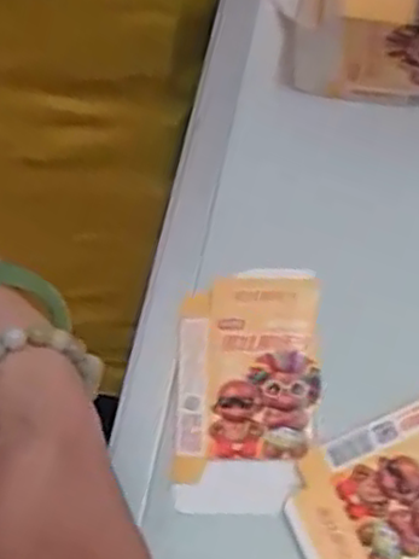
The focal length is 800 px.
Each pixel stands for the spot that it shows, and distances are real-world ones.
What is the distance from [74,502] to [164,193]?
1.899 feet

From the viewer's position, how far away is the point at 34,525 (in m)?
0.27

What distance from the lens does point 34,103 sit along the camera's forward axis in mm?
814

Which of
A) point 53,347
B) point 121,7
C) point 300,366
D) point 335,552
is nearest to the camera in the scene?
point 53,347

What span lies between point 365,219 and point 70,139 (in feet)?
1.12

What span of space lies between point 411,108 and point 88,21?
12.33 inches

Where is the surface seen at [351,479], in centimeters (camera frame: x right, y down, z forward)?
(7.7, 10.8, 41.9)

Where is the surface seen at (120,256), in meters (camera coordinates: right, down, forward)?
(-0.096, -0.022, 0.883)

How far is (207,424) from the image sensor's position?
0.45 meters

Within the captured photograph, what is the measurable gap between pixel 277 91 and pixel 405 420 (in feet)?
0.94

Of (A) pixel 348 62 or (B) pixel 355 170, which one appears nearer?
(A) pixel 348 62

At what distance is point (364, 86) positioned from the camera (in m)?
0.55

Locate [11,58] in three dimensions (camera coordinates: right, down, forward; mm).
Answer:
(-181, -199, 785)

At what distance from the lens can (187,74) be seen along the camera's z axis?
0.73 metres

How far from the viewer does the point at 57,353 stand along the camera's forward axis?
12.85 inches

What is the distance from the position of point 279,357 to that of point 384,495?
0.332 ft

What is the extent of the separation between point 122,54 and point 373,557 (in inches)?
20.15

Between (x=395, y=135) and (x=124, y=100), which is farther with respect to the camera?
(x=124, y=100)

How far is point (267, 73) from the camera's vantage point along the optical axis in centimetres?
61.1

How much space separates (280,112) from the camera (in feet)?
2.03

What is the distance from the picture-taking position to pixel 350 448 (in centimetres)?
43.0

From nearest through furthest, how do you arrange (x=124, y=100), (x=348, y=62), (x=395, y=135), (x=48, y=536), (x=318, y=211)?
(x=48, y=536), (x=348, y=62), (x=395, y=135), (x=318, y=211), (x=124, y=100)
